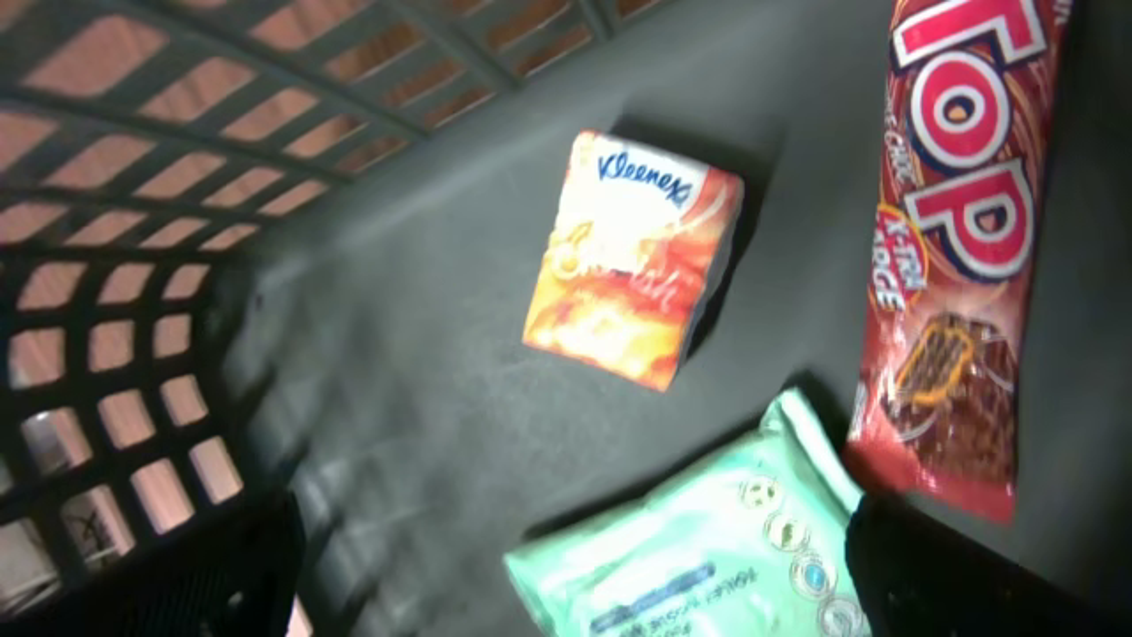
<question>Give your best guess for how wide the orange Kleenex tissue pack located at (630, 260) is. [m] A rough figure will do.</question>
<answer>0.05 m</answer>
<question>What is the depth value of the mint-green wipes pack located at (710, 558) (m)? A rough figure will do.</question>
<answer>0.19 m</answer>
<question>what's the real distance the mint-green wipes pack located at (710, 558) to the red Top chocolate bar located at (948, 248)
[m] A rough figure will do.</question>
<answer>0.12 m</answer>
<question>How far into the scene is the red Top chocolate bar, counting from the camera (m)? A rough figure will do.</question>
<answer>0.17 m</answer>
